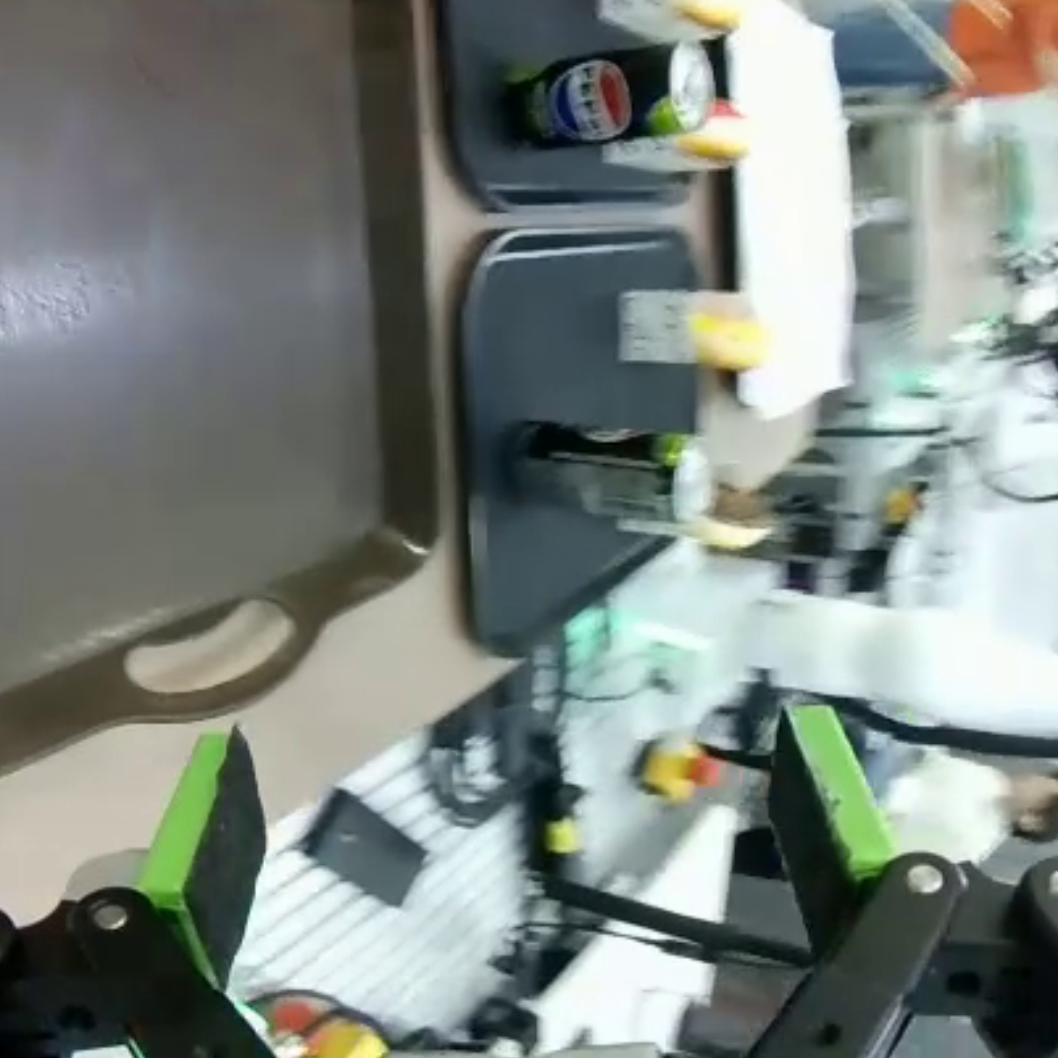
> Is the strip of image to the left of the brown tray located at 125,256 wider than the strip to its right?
No
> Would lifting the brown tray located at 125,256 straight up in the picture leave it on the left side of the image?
Yes
